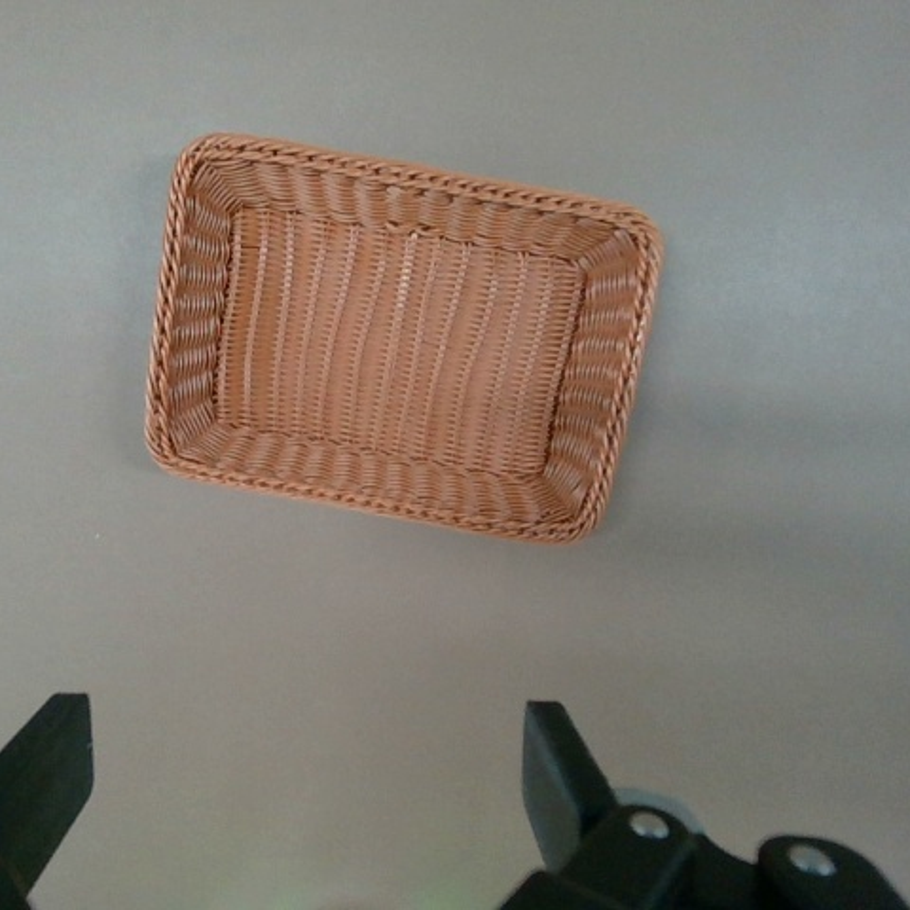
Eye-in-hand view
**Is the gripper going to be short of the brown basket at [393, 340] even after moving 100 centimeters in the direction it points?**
no

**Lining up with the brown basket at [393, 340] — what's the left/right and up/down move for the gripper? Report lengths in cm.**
right 4.0; up 12.2

